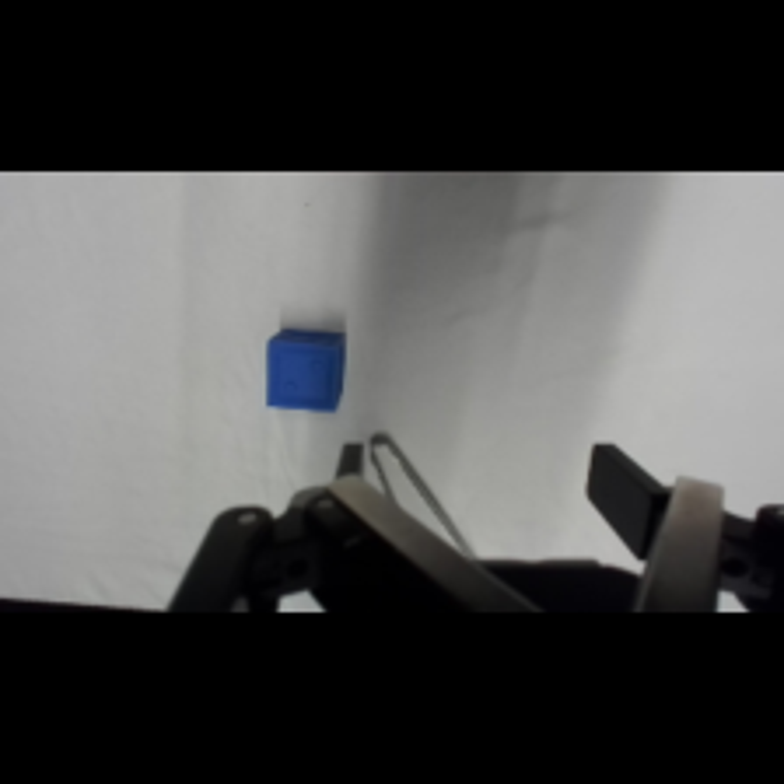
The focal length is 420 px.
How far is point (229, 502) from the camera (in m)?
0.43
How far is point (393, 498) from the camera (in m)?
0.43
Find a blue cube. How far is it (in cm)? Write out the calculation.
Position in the image: (306, 372)
Edge pixels: (302, 406), (308, 333)
Apparent size = sqrt((308 - 302)^2 + (406 - 333)^2) = 73 px
Physical size: about 6.0 cm
Distance = focal length * physical size / apparent size = 420 * 6.0 / 73 = 34.5 cm
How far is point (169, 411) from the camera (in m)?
0.40
